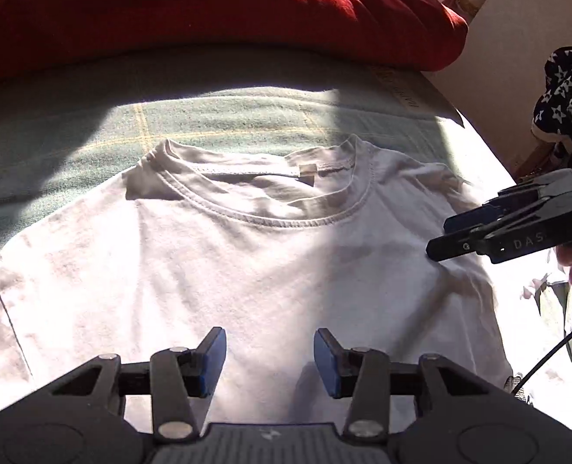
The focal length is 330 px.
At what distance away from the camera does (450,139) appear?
44.0cm

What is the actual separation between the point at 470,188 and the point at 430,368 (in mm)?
361

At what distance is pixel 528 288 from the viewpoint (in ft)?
0.97

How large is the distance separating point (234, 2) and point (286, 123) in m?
0.18

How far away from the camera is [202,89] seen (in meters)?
0.29

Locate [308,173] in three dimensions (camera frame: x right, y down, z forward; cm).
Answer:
(1.8, -4.7, 25.9)

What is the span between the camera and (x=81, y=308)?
0.14 meters

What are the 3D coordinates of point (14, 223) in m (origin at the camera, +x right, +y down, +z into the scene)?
(-0.176, -0.010, 0.157)

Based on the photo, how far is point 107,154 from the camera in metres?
0.21

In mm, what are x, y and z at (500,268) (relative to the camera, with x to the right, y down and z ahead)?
(231, 34, 292)

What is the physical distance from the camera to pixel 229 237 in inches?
7.81

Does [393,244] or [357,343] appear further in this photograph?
[393,244]

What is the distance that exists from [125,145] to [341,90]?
11.08 inches

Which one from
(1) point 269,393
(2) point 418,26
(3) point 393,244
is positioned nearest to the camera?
(1) point 269,393

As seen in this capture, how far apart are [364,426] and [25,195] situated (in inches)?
9.34

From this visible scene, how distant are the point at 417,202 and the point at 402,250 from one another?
0.07 metres

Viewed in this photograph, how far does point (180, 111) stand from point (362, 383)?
0.26m

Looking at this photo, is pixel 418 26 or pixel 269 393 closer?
pixel 269 393

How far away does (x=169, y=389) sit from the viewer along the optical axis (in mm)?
69

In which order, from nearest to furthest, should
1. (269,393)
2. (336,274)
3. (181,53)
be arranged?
1. (269,393)
2. (336,274)
3. (181,53)

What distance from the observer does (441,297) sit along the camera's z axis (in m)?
0.23

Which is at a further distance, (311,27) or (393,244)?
(311,27)

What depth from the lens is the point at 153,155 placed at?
207 mm
